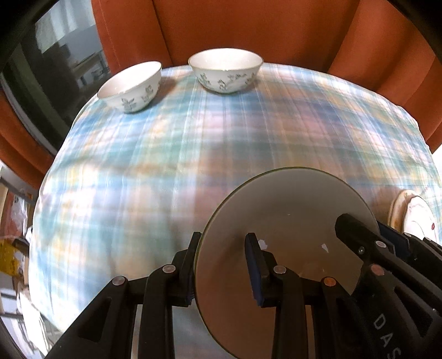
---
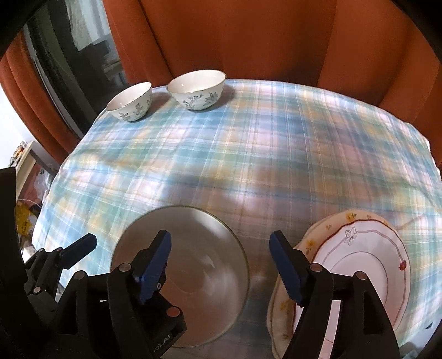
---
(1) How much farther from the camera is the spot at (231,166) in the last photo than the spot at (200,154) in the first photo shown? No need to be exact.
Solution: 4 centimeters
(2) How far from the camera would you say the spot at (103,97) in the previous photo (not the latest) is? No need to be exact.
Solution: about 20 centimeters
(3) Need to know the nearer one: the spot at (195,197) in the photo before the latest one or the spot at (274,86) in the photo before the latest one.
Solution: the spot at (195,197) in the photo before the latest one
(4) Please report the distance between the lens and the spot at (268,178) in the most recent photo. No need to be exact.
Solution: about 24 centimeters
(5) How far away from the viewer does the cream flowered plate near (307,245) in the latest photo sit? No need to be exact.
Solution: about 15 centimeters
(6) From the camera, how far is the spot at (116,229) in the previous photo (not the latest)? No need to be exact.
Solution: about 17 centimeters
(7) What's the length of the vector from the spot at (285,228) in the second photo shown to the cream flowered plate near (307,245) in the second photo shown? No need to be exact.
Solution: about 5 centimeters
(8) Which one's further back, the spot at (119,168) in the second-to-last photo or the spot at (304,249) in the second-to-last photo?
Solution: the spot at (119,168) in the second-to-last photo
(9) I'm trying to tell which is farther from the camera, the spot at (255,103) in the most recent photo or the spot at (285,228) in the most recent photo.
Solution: the spot at (255,103) in the most recent photo
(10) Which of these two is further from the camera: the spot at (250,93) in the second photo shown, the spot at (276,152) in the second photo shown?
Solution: the spot at (250,93) in the second photo shown
